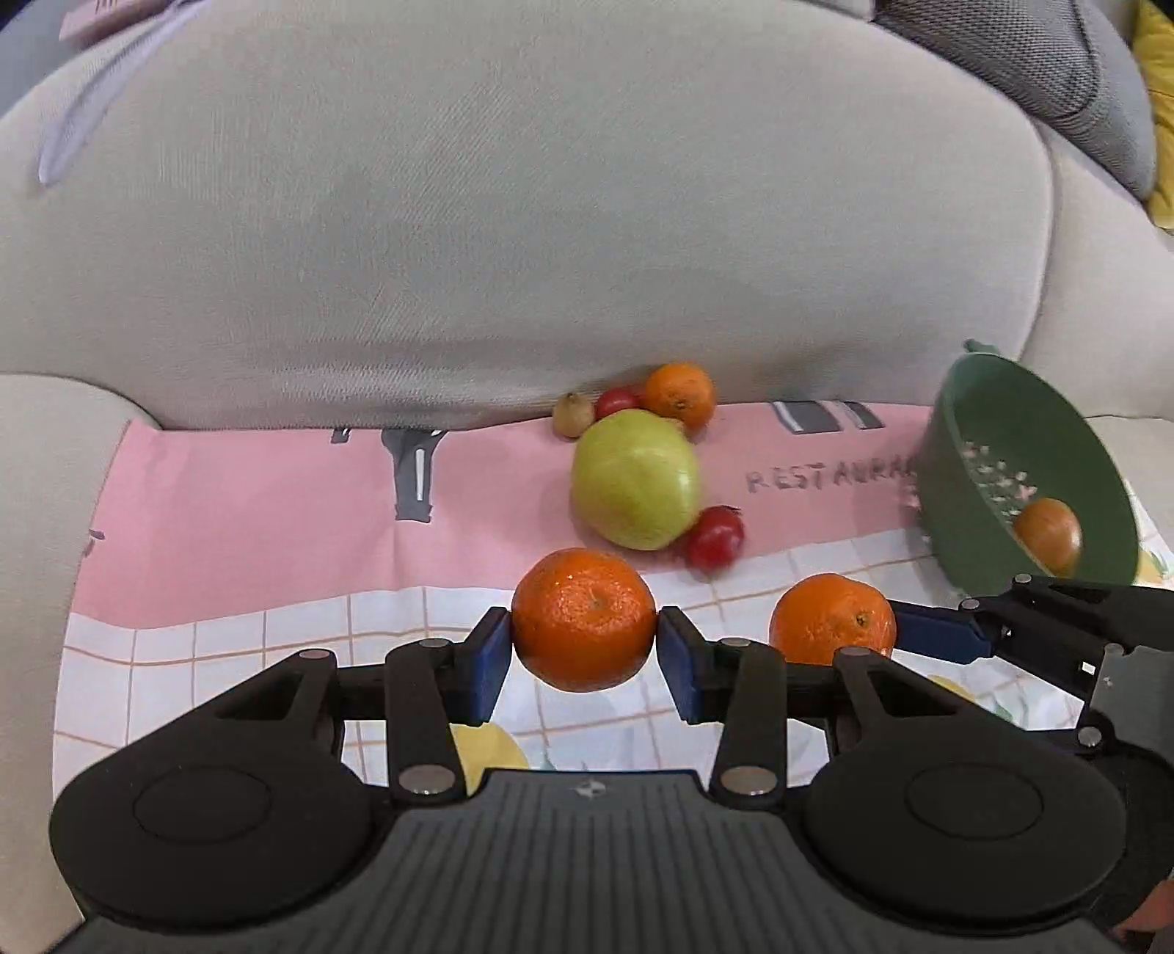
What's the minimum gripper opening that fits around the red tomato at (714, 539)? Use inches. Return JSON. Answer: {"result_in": 1.2}
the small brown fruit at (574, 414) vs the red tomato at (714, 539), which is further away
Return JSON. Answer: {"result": "small brown fruit"}
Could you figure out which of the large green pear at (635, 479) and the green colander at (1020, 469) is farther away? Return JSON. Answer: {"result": "green colander"}
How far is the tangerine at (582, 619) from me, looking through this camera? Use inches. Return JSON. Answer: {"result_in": 5.3}
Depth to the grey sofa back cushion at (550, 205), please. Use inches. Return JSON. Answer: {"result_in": 10.4}
